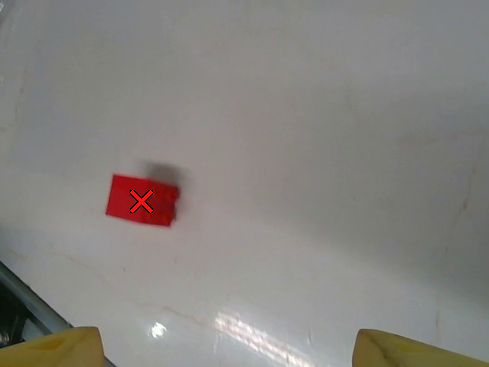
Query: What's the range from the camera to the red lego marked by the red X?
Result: Approx. 9.5 inches
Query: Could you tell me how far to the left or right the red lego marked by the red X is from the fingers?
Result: 2.3 inches left
